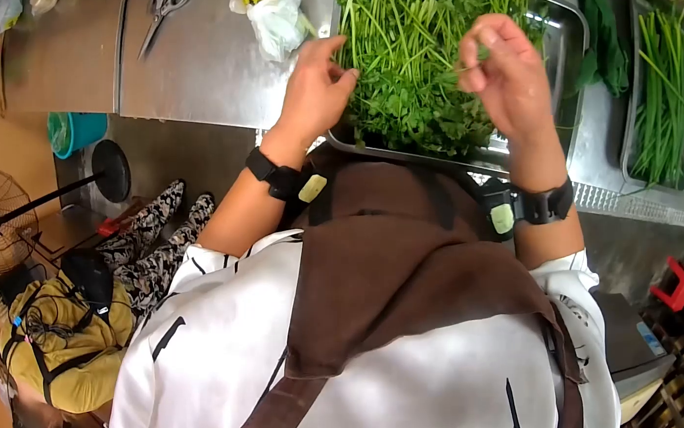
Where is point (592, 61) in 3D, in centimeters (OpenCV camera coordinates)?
(38.9, -21.6, 29.3)

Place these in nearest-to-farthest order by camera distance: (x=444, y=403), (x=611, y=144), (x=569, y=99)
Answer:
(x=444, y=403) < (x=569, y=99) < (x=611, y=144)

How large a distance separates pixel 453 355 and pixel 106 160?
82.05 inches

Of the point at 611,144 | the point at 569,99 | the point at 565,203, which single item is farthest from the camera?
the point at 611,144

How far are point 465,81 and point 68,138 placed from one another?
76.03 inches

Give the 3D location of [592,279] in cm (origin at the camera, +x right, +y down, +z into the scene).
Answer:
(28.7, 8.6, 25.3)

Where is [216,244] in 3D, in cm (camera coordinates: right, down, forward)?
(-13.5, 3.5, 30.6)

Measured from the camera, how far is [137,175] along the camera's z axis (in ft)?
4.85

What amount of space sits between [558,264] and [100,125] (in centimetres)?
218.3

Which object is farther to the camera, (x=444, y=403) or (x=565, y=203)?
(x=565, y=203)

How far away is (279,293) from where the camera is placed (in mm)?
168

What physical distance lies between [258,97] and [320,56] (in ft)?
0.62

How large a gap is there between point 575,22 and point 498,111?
294 millimetres

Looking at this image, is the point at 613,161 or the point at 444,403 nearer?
the point at 444,403

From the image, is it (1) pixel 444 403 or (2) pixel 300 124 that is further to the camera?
(2) pixel 300 124

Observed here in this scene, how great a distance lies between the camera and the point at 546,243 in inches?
11.28

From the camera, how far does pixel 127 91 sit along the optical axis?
50.4 centimetres

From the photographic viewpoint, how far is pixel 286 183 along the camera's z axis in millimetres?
325

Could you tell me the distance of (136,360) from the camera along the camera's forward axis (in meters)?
0.13

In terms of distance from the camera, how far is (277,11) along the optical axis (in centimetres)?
34.1

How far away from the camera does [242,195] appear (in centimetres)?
31.1

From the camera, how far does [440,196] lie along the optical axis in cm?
34.4

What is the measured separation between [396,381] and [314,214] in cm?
22.8
